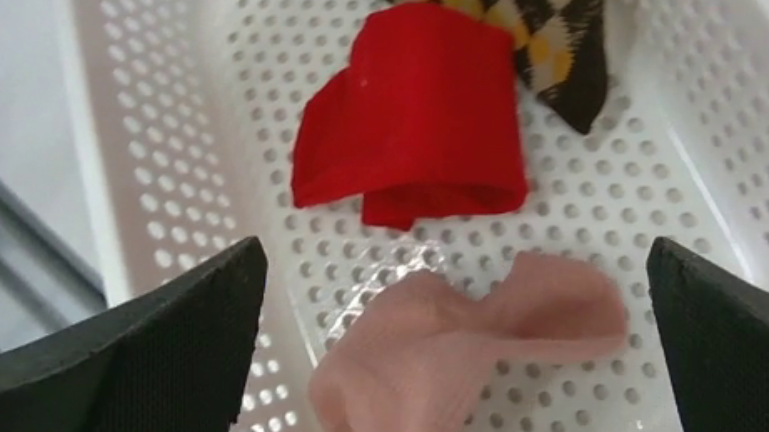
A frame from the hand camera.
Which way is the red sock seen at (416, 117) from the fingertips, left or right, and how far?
1.4 cm left
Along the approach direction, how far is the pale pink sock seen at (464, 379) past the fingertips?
1.0 cm
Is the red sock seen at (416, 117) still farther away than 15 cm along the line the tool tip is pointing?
No
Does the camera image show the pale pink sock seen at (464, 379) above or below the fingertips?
Below
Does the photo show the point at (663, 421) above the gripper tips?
No
